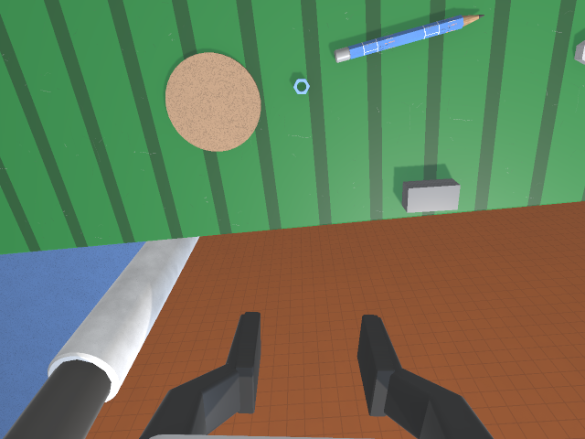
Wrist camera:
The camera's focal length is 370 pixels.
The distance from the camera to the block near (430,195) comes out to 363 mm.
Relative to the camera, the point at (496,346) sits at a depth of 657 mm.
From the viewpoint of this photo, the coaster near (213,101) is 346 mm away.
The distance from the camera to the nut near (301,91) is 338 mm.
